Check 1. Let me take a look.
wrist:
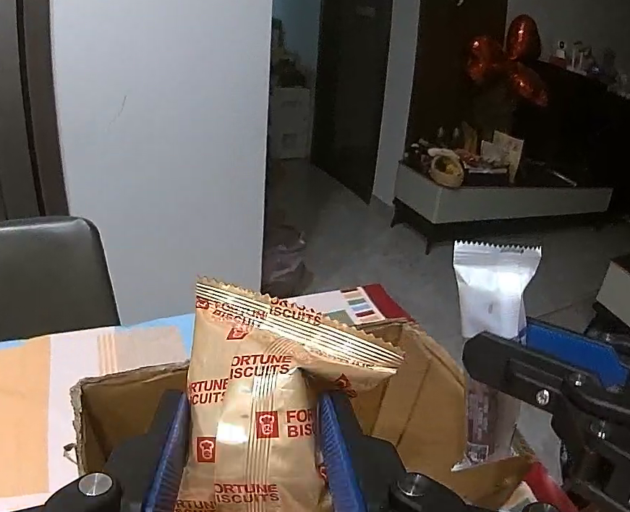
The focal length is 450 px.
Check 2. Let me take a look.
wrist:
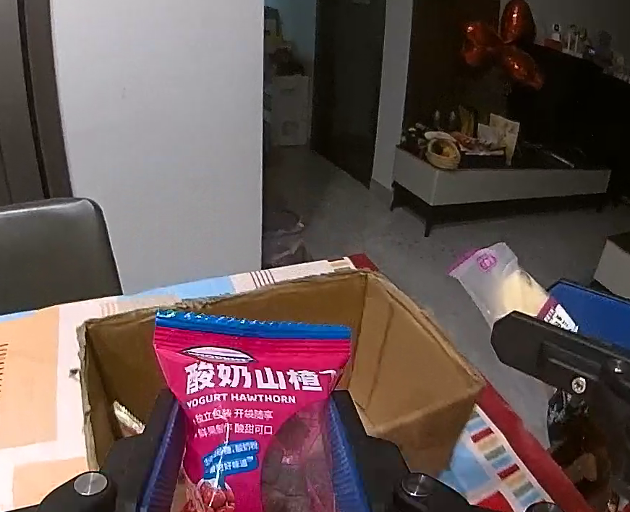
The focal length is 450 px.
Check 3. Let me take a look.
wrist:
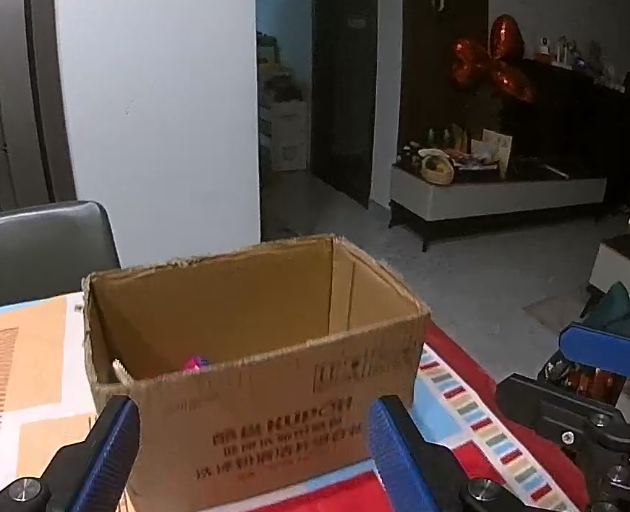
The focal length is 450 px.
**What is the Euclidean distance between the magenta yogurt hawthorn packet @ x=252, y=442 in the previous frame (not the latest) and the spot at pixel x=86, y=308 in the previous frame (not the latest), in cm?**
roughly 49.7 cm

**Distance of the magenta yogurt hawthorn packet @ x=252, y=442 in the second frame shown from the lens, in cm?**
roughly 9.7 cm

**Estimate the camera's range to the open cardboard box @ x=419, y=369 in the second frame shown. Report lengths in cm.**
roughly 31.6 cm

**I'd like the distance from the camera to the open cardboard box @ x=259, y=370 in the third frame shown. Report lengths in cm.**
roughly 25.3 cm

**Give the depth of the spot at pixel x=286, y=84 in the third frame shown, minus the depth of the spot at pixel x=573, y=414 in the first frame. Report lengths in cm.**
347.4 cm

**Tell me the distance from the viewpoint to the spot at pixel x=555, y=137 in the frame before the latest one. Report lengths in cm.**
roughly 278.3 cm

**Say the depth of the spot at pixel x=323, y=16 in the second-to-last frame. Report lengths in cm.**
roughly 304.3 cm

